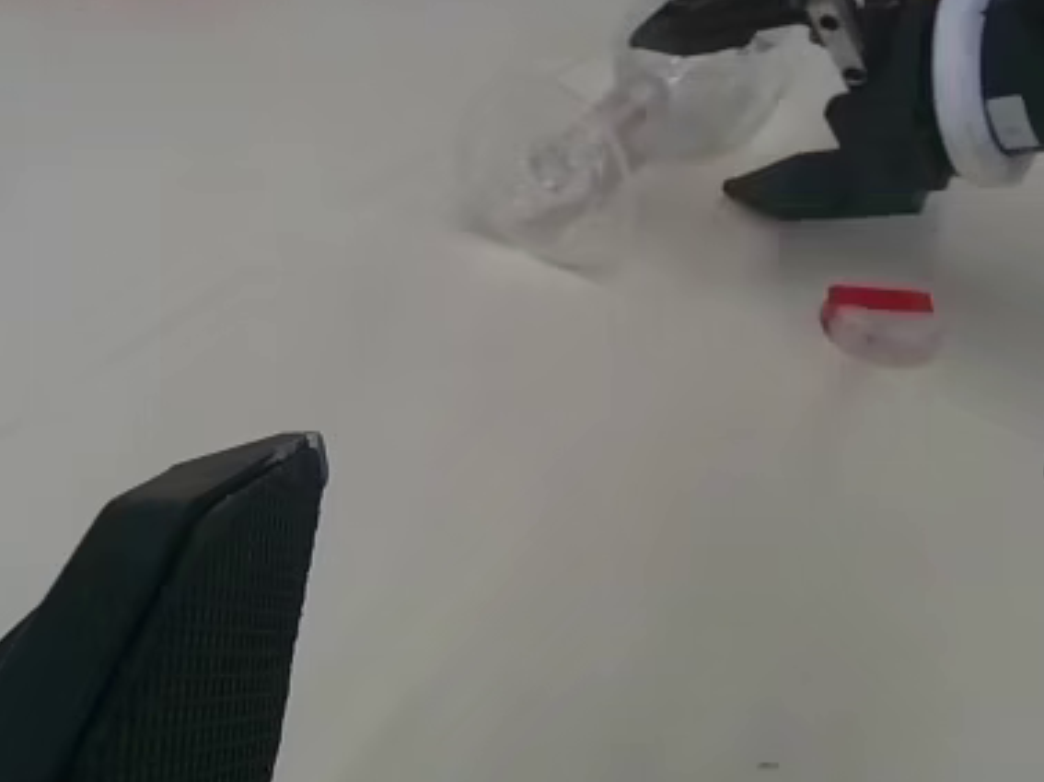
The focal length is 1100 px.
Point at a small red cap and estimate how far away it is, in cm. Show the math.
Location: (879, 316)
Edges: (820, 320), (941, 331)
Apparent size = √((941 − 820)² + (331 − 320)²) = 121 px
Actual size ≈ 4.1 cm
Distance = focal length × actual size ÷ apparent size = 1100 × 4.1 ÷ 121 = 37.3 cm
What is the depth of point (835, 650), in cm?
26.7
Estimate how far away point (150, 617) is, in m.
0.066
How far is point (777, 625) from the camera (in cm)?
27.2
